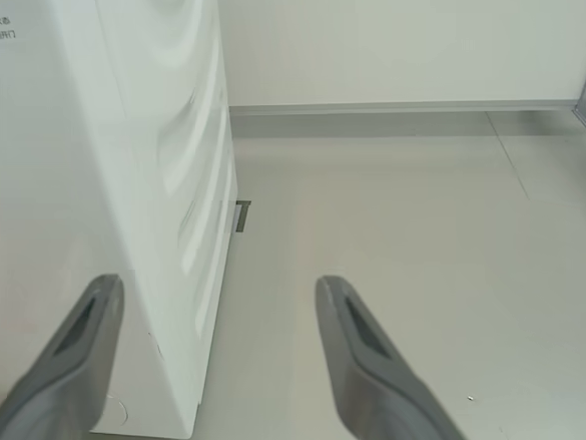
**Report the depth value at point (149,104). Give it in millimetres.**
359 millimetres

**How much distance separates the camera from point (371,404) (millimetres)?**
83 millimetres

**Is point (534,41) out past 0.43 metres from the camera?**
yes

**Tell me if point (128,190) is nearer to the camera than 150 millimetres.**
no

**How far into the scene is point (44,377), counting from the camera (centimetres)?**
7.2 centimetres

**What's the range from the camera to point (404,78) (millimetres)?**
913 millimetres

